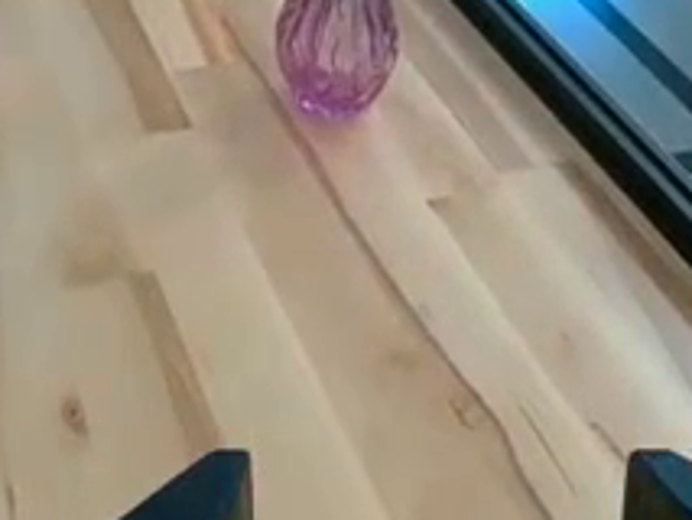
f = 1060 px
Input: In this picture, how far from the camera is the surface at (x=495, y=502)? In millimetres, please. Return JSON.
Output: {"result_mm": 369}
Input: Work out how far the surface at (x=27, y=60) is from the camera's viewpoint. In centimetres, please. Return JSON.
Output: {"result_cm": 56.1}
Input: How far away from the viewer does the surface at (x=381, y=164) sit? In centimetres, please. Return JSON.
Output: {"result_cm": 51.6}
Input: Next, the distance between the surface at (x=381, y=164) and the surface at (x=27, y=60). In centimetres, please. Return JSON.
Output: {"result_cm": 19.8}
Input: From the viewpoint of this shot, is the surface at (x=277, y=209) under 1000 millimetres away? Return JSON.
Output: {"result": true}
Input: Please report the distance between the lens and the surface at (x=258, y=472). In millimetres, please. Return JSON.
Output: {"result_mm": 372}
